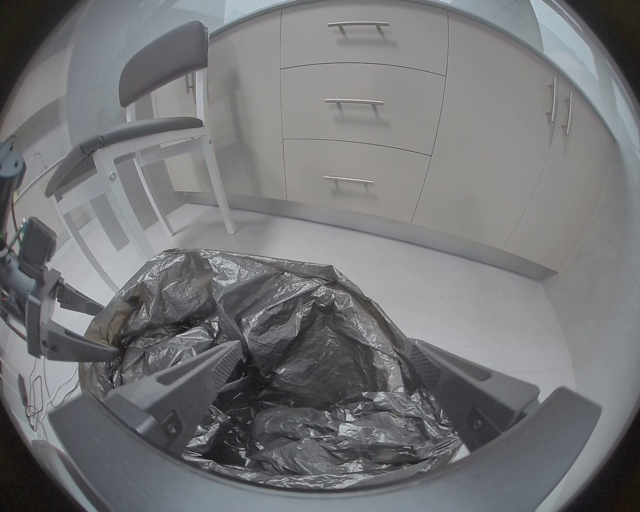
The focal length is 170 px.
Distance of the spot at pixel (x=422, y=362) from the lens, in centimetres? Answer in JSON. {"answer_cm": 7.1}
What is the distance between the camera and the spot at pixel (x=368, y=252), in centimetres? Answer in JSON. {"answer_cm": 59.0}
Would the spot at pixel (x=312, y=116) be more than 80 centimetres from the camera in this shot? Answer in JSON. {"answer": false}
how far away is the spot at pixel (x=277, y=185) from the camera in this shot
Report lengths in centimetres. Answer in JSON. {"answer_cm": 61.1}
